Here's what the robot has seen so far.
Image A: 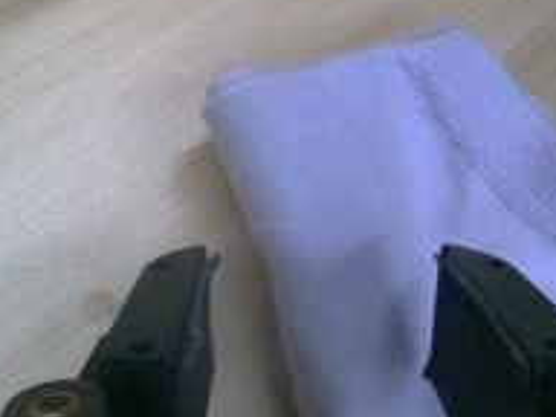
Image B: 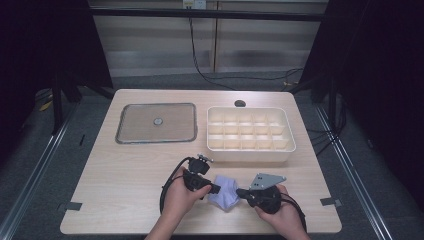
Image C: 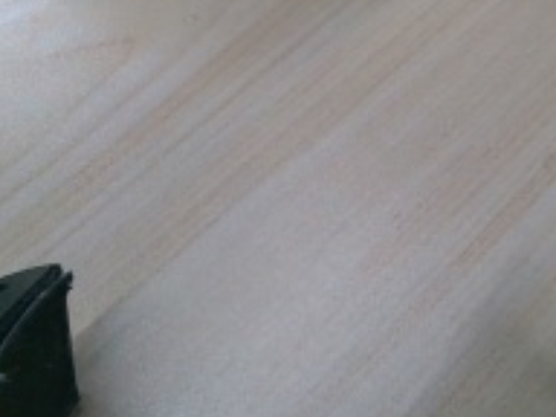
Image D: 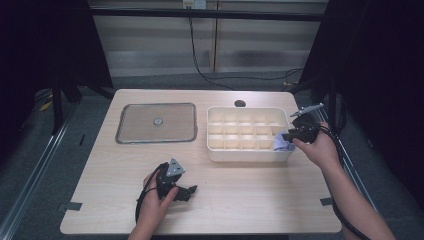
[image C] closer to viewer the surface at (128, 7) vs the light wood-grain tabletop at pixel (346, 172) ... The light wood-grain tabletop at pixel (346, 172)
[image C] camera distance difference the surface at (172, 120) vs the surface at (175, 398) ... 1.2 inches
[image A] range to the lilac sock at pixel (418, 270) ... 3.8 inches
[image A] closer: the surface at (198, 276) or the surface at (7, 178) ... The surface at (198, 276)
